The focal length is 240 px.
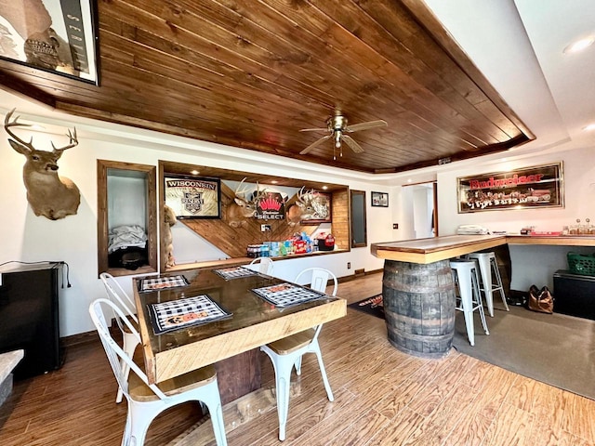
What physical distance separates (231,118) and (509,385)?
3.50 metres

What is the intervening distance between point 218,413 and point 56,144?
316 cm

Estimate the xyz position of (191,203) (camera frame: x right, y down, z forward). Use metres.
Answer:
(-1.69, -0.32, 3.79)

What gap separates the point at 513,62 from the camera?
172 centimetres

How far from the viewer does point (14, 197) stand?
2.37 m

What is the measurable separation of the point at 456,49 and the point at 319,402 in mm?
2619

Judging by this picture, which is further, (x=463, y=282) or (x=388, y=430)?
(x=463, y=282)

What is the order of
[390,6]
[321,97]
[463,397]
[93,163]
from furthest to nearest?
[93,163], [321,97], [463,397], [390,6]

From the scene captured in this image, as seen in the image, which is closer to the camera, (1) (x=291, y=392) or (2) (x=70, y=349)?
(1) (x=291, y=392)

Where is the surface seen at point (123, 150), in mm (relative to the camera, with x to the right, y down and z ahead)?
(-2134, -882, 2916)

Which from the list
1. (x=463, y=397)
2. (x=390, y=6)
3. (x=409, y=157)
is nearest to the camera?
(x=390, y=6)

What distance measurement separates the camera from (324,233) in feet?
18.2

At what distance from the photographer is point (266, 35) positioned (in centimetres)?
150

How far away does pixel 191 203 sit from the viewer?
3.79 meters

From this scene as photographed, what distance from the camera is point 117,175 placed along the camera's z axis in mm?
3246

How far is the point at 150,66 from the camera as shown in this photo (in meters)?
1.75

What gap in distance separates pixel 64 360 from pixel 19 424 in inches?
34.6

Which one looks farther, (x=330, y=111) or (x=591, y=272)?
(x=591, y=272)

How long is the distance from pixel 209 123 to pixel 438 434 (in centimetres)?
336

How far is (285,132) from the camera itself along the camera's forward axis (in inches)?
122

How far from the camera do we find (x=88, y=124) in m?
2.47

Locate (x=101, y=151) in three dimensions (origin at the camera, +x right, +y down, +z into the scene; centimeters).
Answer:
(-229, -83, 279)

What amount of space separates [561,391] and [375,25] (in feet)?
9.47
